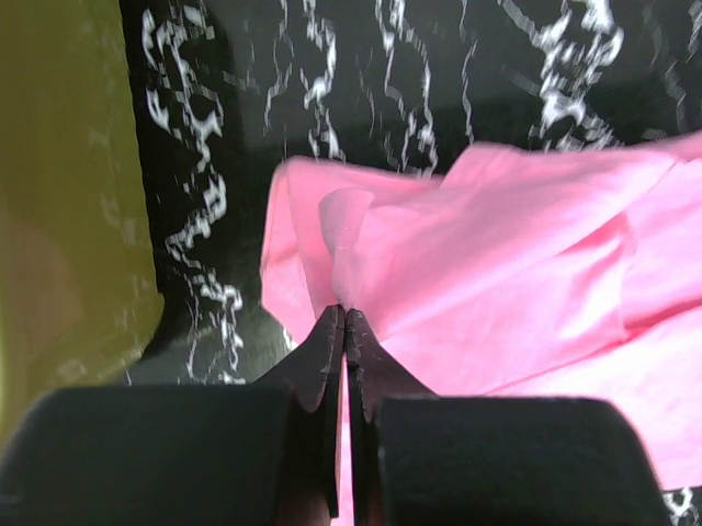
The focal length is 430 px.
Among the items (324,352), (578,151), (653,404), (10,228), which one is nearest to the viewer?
(324,352)

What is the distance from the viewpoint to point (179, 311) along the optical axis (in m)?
0.312

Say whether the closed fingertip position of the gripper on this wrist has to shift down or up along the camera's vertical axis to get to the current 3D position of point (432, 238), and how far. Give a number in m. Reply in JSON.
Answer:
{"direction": "up", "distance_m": 0.038}

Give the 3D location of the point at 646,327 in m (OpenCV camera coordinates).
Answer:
(0.201, 0.041, 0.289)

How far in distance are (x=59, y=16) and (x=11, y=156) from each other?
0.312 feet

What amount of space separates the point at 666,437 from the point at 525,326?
0.130 m

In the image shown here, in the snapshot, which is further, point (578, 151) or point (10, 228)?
point (578, 151)

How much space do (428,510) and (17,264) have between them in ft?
0.613

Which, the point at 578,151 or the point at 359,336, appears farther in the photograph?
the point at 578,151

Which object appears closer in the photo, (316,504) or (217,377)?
(316,504)

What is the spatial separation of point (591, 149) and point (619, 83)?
47 mm

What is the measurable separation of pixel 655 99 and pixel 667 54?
3.0 cm

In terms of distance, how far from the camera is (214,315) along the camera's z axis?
311 mm

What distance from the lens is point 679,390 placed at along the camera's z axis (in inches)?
11.60

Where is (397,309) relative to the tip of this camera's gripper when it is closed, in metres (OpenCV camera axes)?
(0.031, 0.008, 0.130)

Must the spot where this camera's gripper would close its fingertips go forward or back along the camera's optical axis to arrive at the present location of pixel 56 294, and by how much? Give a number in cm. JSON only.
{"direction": "forward", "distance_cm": 3.3}

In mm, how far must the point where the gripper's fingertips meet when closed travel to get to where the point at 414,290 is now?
135

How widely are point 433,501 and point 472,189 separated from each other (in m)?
0.269

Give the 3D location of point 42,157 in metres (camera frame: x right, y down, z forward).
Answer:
(-0.135, -0.048, 0.184)

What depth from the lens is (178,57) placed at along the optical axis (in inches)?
11.76

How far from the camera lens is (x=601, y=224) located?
0.266 meters

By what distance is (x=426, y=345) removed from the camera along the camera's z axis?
0.297m

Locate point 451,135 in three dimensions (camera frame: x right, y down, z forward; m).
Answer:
(0.068, -0.091, 0.294)

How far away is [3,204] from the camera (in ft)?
0.513

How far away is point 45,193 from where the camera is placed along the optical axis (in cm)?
18.2

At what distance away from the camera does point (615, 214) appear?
10.60 inches

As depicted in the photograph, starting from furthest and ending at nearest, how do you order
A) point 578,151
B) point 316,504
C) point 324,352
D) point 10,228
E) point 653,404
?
1. point 653,404
2. point 578,151
3. point 10,228
4. point 324,352
5. point 316,504
